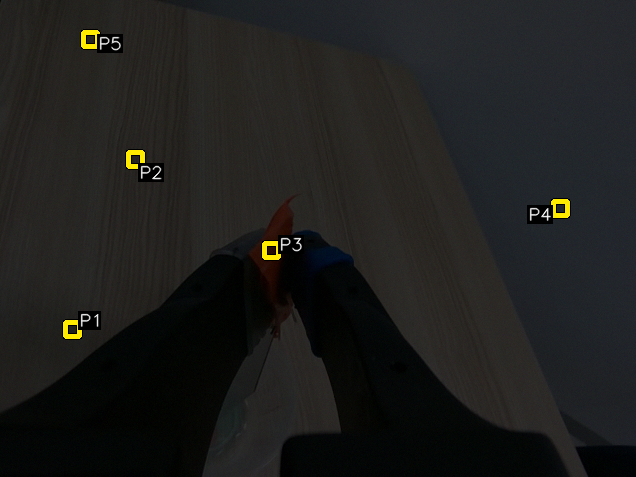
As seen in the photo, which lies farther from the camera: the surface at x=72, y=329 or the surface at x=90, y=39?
surface at x=90, y=39

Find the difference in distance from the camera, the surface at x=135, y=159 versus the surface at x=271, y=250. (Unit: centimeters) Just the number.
29.5

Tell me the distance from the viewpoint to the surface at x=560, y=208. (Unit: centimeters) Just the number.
78.6

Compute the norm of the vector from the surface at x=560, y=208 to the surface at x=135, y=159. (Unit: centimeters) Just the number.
78.0

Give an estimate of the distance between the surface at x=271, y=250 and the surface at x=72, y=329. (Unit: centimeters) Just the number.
27.8

